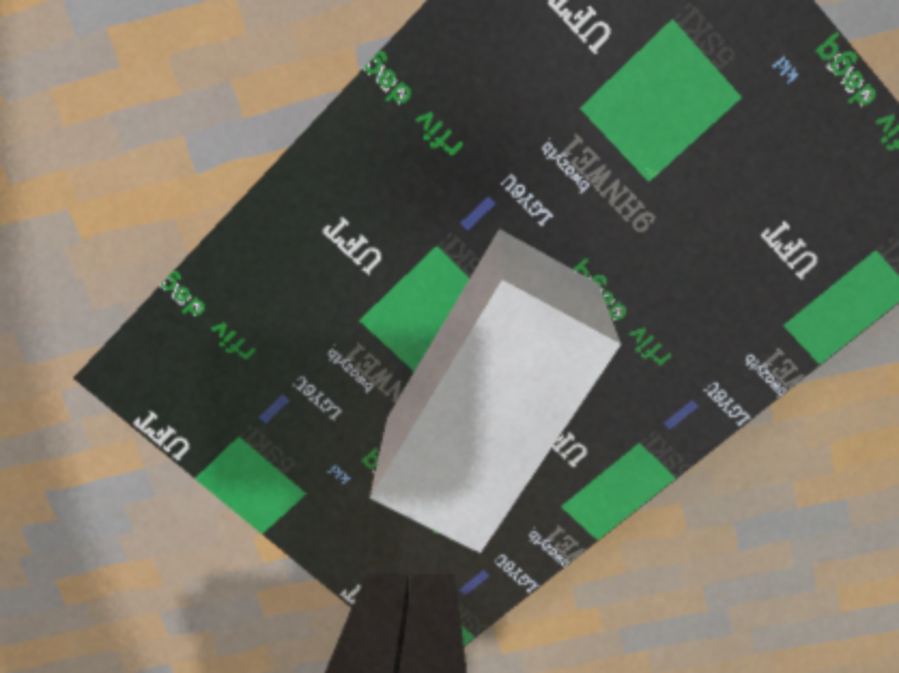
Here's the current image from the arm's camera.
Which one's closer to my fingers, the book or the block?
the block

Before grasping the spot at x=491, y=256, should you move the gripper right? Return a boolean.
true

How far in front of the end effector tip, along its axis, is the spot at x=136, y=250? Measure in m. A rough figure will do.
0.16 metres

fingertips—the spot at x=310, y=545 distance? Measure in m. A rough figure will do.
0.16 metres

Where do I need to move, side to side and up and down, to be pointing at the spot at x=136, y=250? Measure in m. A rough figure will do.
left 0.10 metres; up 0.01 metres

